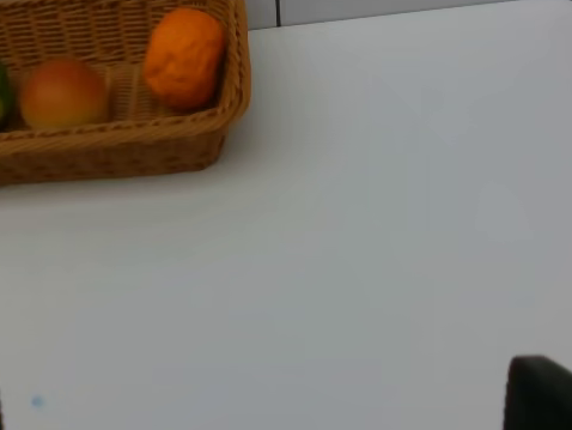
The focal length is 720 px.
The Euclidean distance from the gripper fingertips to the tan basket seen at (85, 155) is 416 mm.
